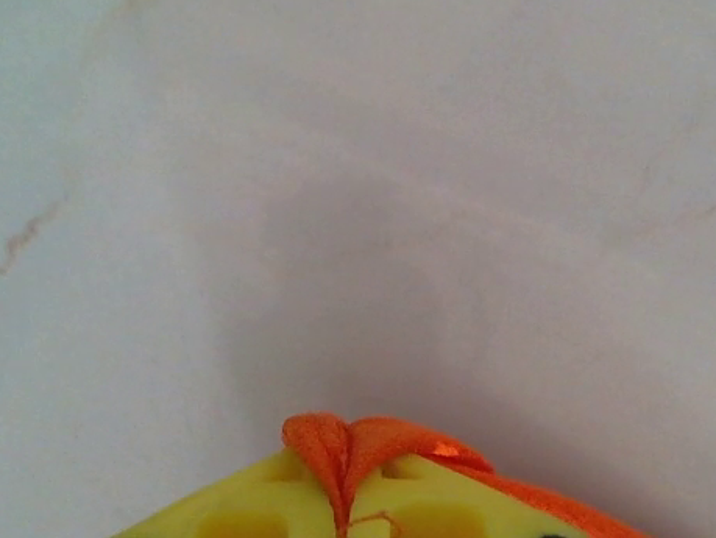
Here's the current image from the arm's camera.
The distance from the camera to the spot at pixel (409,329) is 141 millimetres.
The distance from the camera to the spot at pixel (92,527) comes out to 141 millimetres.
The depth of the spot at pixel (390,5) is 136 millimetres.
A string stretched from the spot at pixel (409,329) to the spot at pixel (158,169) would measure 68 millimetres.
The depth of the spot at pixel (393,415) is 143 millimetres.
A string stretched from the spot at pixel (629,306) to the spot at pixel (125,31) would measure 131 millimetres.
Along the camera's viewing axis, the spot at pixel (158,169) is 136 millimetres out.
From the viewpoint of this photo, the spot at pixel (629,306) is 144 millimetres away.
